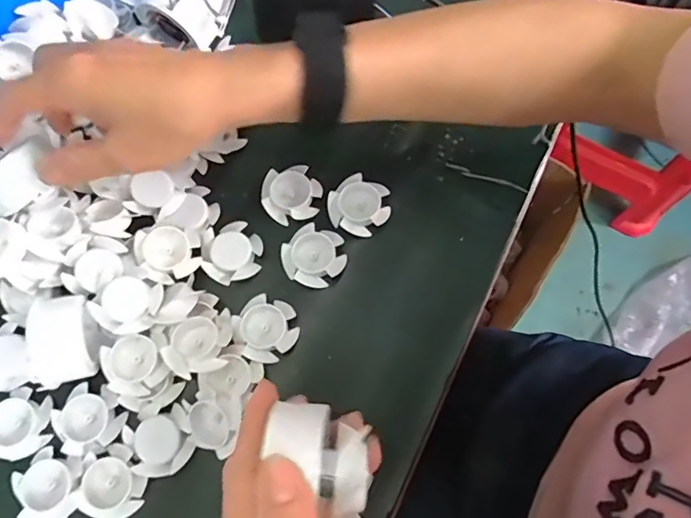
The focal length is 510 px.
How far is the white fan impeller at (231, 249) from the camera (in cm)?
33.3
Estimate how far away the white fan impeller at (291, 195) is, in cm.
34.7
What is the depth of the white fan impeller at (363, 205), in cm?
33.9
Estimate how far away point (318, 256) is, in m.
0.325
